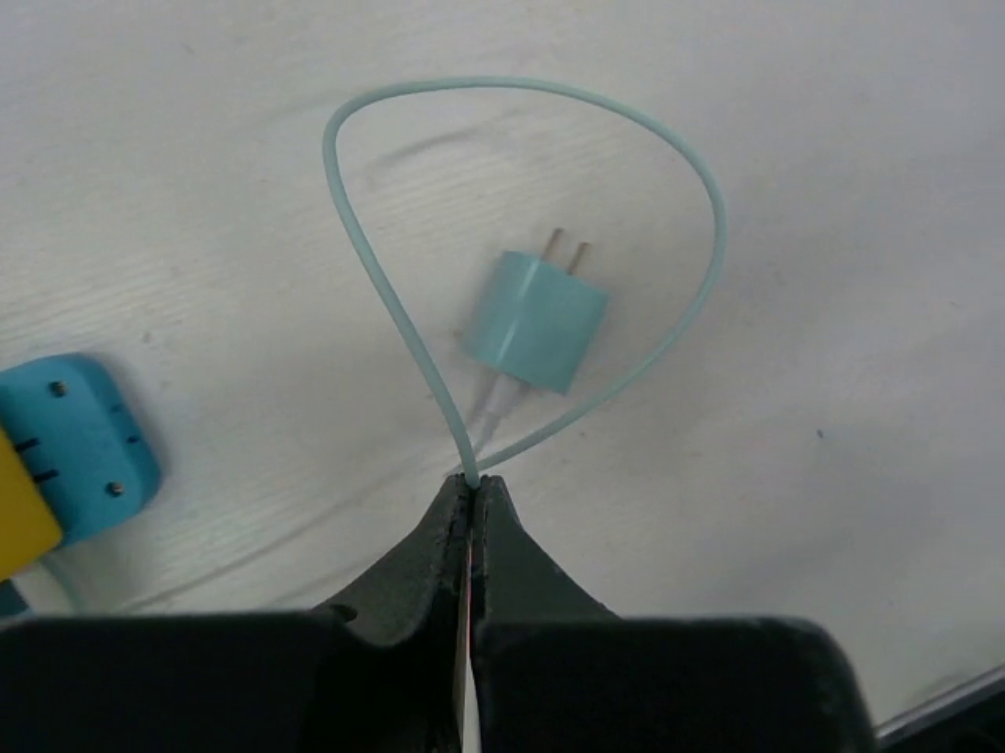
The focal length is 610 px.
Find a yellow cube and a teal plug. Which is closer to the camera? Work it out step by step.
Yellow cube: at (29, 529), depth ≈ 19.8 cm
Teal plug: at (539, 317), depth ≈ 22.2 cm
Depths: 19.8 < 22.2
Closer to the camera: yellow cube
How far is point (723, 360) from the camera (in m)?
0.265
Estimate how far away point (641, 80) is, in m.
0.241
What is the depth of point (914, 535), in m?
0.297
